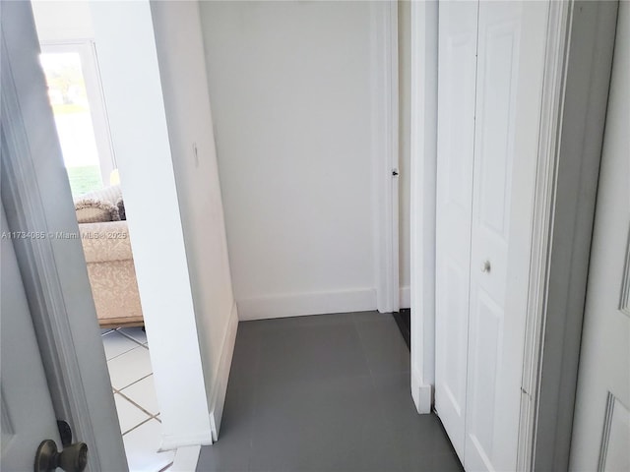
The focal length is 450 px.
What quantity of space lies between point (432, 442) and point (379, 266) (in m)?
1.31

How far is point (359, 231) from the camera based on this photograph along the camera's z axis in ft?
9.73

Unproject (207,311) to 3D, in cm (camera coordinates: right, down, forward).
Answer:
(-49, 34, 205)

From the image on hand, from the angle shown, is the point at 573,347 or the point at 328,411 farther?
the point at 328,411

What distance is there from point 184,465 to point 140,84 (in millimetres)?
1477

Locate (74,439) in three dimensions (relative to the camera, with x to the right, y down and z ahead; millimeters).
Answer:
(-392, 331, 730)

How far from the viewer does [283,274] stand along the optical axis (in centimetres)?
300

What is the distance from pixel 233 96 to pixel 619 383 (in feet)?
7.81

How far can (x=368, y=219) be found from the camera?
2945 millimetres

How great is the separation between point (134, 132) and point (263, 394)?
1.37 meters

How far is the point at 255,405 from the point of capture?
2146mm

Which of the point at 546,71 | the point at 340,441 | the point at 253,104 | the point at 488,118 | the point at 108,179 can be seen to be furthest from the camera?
the point at 108,179

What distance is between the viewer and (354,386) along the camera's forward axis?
224cm

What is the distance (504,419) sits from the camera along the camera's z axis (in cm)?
127

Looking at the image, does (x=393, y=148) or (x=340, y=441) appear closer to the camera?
(x=340, y=441)

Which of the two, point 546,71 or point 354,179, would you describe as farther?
point 354,179

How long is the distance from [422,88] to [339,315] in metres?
1.76

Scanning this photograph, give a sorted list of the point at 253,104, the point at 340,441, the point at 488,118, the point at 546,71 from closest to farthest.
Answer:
the point at 546,71 < the point at 488,118 < the point at 340,441 < the point at 253,104

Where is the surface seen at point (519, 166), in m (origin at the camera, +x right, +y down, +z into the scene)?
(0.46, -0.16, 1.01)

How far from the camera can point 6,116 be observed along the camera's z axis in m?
0.60

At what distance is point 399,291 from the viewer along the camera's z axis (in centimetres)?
305

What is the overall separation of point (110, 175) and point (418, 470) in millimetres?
4651

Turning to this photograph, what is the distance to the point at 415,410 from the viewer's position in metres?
2.04
